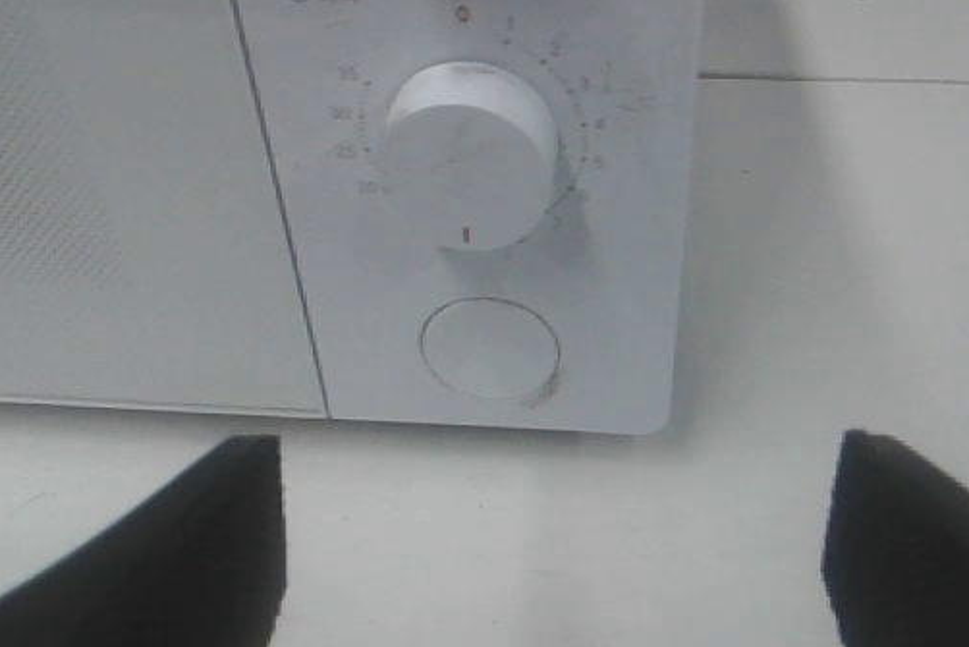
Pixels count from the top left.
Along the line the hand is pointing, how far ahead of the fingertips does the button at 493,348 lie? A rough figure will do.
Roughly 12 centimetres
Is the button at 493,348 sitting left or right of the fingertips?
Left
